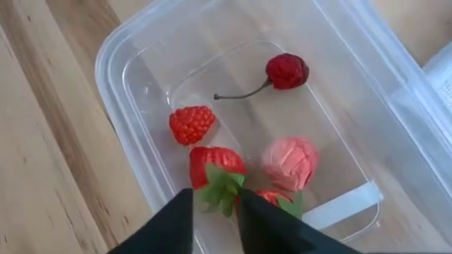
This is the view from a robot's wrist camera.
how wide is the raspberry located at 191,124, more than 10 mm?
Yes
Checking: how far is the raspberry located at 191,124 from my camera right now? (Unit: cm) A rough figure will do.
Close to 16 cm.
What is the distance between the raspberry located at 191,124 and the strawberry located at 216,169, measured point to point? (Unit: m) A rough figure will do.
Looks like 0.04 m.
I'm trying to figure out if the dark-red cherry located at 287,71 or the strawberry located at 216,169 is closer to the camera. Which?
Closer: the strawberry
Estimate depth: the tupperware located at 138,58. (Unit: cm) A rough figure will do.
The tupperware located at 138,58 sits about 15 cm away.
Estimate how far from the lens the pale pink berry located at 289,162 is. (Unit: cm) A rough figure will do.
Close to 14 cm.
